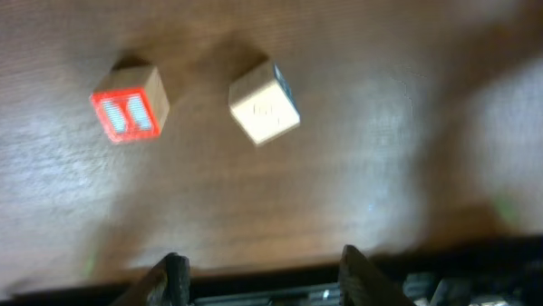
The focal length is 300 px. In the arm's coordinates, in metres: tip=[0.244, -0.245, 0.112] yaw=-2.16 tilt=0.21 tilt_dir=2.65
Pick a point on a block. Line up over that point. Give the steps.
Block: pixel (262, 103)
Going straight down, the gripper lands at: (249, 127)
Gap right in the picture ≈ 0.006 m
Gap up in the picture ≈ 0.015 m
Picture right, in the arm's axes = (cos(yaw), sin(yaw)) = (cos(-2.16), sin(-2.16)) = (-0.556, -0.831)
Picture up, in the arm's axes = (-sin(yaw), cos(yaw)) = (0.831, -0.556)
Move = gap right × picture right + gap up × picture up = 0.006 × (-0.556, -0.831) + 0.015 × (0.831, -0.556) = (0.009, -0.013) m
New position = tip + move = (0.244, -0.245) + (0.009, -0.013) = (0.253, -0.258) m
Distance to move = √(0.009² + (-0.013)²) = 0.016 m
Lined up before moving (within 0.02 m)? 0.016 < 0.02, so yes
